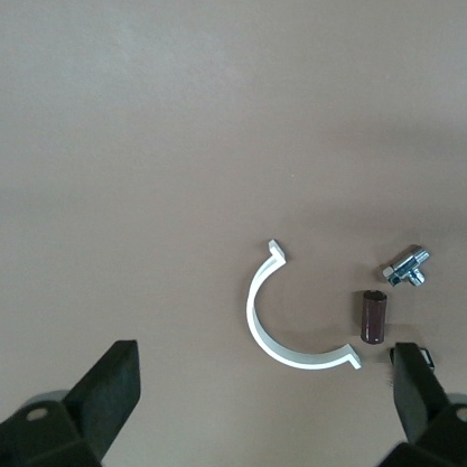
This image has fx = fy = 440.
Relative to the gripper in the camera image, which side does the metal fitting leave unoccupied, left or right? Left.
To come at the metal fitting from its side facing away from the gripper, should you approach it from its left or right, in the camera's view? Right.
